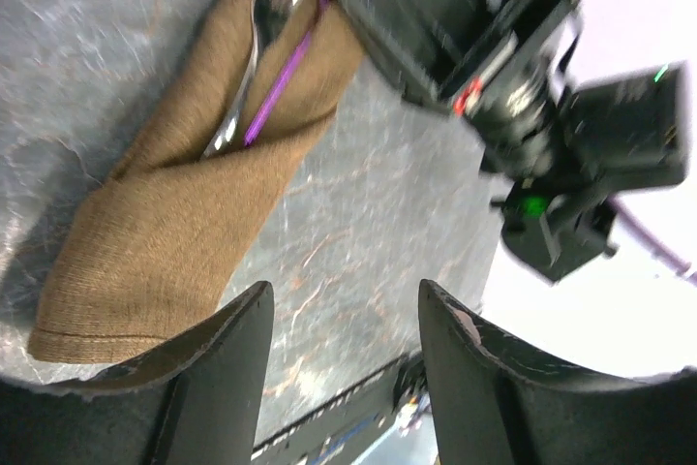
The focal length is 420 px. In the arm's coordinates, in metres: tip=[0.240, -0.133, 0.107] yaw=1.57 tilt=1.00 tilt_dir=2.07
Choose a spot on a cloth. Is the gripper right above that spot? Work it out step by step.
Cloth: at (166, 225)
Spot straight below the gripper: (199, 227)
Error right in the picture ≈ -0.015 m
Error up in the picture ≈ 0.007 m
Picture right, in the arm's axes = (cos(yaw), sin(yaw)) = (cos(1.57), sin(1.57)) = (0.001, 1.000)
Picture up, in the arm's axes = (-sin(yaw), cos(yaw)) = (-1.000, 0.001)
Move = error right × picture right + error up × picture up = -0.015 × (0.001, 1.000) + 0.007 × (-1.000, 0.001) = (-0.007, -0.015) m
Goal = tip + move = (0.240, -0.133) + (-0.007, -0.015) = (0.233, -0.148) m
Distance to move = √((-0.007)² + (-0.015)²) = 0.017 m
Lined up (within 0.02 m)? 0.017 < 0.02, so yes
